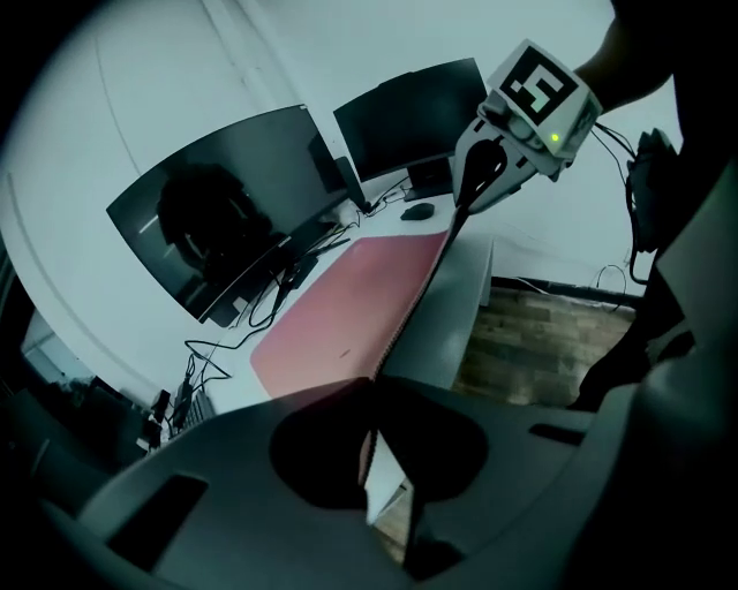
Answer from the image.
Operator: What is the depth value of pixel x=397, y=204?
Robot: Around 64.6 cm.
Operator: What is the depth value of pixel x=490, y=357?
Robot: Around 79.4 cm.
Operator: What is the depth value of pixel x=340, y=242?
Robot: Around 55.9 cm.
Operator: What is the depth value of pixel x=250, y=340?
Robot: Around 37.7 cm.
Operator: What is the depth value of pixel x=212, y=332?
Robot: Around 45.9 cm.
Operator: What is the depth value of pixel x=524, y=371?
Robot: Around 66.8 cm.
